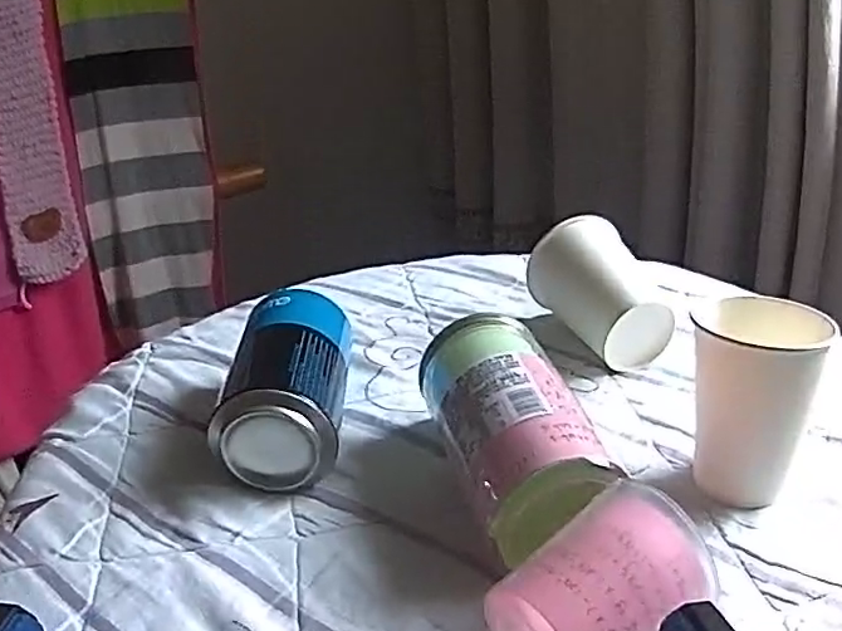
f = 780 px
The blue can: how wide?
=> 60 millimetres
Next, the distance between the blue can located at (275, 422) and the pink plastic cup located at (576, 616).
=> 179 millimetres
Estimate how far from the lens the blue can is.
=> 368 millimetres
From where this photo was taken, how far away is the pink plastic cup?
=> 240 millimetres
